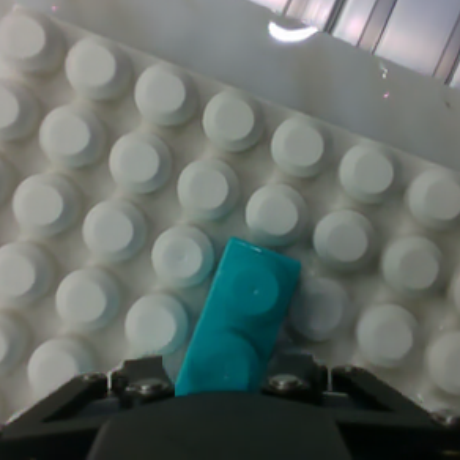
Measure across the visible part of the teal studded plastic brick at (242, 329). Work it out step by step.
True span ~ 3.1 cm
Edge pixels: (202, 314), (274, 341)
Apparent span = sqrt((274 - 202)**2 + (341 - 314)**2) = 77 px
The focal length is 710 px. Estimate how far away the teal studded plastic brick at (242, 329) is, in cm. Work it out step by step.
Depth = focal length * true span / apparent span = 710 * 3.1 / 77 = 28.6 cm
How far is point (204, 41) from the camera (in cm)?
34.9
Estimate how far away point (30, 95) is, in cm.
31.5
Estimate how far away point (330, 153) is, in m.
0.312
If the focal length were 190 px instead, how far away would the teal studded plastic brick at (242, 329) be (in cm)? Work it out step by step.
Depth = focal length * true span / apparent span = 190 * 3.1 / 77 = 7.6 cm
